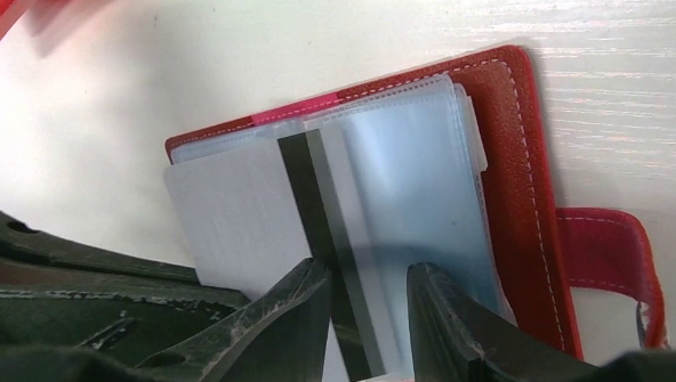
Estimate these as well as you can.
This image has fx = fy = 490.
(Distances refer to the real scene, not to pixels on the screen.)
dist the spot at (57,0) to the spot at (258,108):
5 inches
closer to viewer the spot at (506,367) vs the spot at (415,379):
the spot at (506,367)
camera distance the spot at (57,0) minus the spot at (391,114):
4 inches
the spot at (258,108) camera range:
7 inches
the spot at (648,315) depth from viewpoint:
4 inches
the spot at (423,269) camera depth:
5 inches
